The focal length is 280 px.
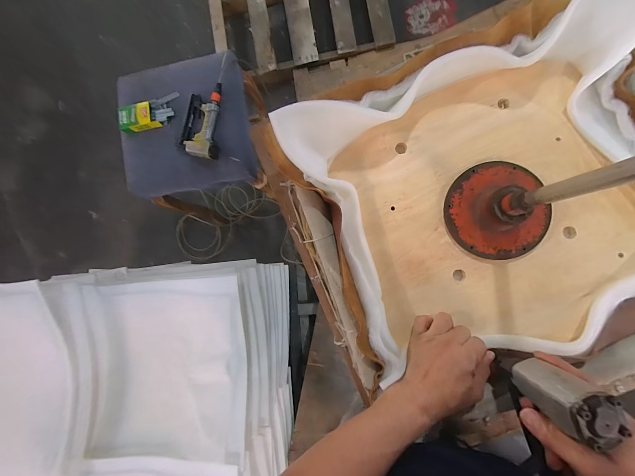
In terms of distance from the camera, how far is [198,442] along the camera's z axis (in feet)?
2.746

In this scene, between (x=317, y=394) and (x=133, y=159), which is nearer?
(x=133, y=159)

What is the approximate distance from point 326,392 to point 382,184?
3.653 ft

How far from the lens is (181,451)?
0.834 meters

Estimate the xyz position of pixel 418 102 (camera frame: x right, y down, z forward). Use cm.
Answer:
(16.6, -22.2, 45.1)

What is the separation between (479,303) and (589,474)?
0.201 metres

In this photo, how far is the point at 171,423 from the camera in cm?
87.2

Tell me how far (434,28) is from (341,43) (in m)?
0.554

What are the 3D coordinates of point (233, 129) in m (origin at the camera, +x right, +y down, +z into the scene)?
(-0.274, -0.357, 0.900)

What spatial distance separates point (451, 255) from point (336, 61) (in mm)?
1462

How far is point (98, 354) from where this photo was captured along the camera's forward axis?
3.096 feet

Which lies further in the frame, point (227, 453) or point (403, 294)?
point (227, 453)

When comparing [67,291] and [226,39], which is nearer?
[67,291]

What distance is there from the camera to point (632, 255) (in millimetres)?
399

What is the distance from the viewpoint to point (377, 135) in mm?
453

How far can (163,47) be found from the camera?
1.738 m

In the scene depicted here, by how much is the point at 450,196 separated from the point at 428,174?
0.049 meters

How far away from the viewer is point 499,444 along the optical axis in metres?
0.436

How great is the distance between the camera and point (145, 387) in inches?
36.89

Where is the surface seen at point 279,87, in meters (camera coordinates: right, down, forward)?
(-0.218, -0.868, 1.583)

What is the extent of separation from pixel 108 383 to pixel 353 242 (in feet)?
3.565

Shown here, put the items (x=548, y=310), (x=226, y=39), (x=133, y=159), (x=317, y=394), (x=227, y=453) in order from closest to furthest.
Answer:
(x=548, y=310), (x=227, y=453), (x=133, y=159), (x=317, y=394), (x=226, y=39)

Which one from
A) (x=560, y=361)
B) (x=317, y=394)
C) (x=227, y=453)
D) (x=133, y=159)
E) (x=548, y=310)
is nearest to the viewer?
(x=560, y=361)
